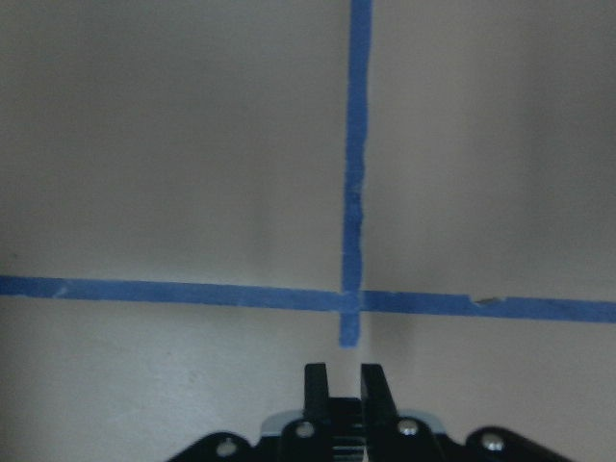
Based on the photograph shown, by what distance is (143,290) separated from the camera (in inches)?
8.45

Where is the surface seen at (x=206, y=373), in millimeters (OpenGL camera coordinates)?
(-52, -71, -215)

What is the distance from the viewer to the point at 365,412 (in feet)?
0.441

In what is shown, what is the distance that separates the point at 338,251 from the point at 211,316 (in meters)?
0.068

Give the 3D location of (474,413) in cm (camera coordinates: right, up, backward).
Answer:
(7.6, -8.8, -21.0)

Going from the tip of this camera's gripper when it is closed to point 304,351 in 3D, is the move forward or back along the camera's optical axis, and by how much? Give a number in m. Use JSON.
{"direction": "forward", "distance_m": 0.053}

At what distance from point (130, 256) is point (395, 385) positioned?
0.141m

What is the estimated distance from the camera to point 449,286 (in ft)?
0.681

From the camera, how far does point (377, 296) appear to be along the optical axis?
0.685 ft

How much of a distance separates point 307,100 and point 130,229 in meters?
0.104

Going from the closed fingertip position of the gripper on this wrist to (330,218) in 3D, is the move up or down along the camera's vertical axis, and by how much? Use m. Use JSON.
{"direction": "up", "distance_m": 0.065}

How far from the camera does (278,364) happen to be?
8.39 inches

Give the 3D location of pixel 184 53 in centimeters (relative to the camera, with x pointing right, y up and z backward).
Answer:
(-6.1, 8.2, -20.8)

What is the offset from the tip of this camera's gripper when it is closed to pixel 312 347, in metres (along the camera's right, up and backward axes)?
(-0.011, 0.003, -0.052)

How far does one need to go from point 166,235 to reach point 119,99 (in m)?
0.068

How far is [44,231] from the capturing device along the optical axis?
0.216m

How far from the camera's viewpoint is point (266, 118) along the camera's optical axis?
208 mm

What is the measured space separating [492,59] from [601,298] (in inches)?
4.77

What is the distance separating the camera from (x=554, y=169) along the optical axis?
203 mm

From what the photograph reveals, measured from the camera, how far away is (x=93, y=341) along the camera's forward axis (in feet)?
0.713

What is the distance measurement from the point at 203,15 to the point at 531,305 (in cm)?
20.3

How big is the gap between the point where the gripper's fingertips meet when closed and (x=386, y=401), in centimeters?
3.3
